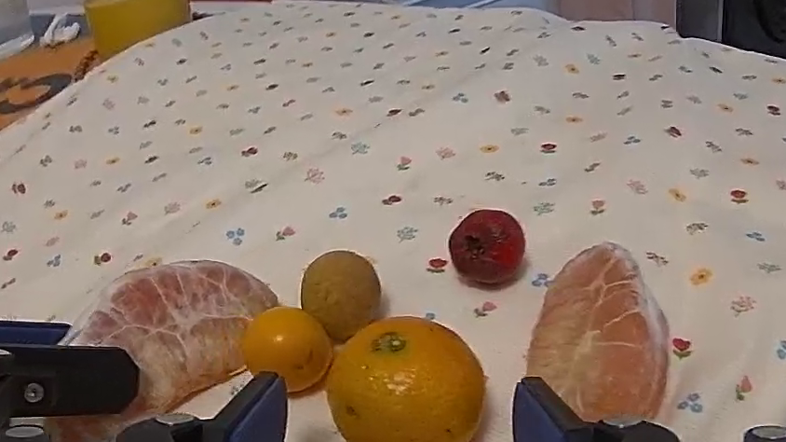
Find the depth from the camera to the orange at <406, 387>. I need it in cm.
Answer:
about 16.1 cm
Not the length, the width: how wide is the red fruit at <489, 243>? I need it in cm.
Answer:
about 2.5 cm
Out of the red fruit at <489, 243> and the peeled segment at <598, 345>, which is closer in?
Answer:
the peeled segment
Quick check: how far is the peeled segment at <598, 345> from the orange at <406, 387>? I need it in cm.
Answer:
about 5.3 cm
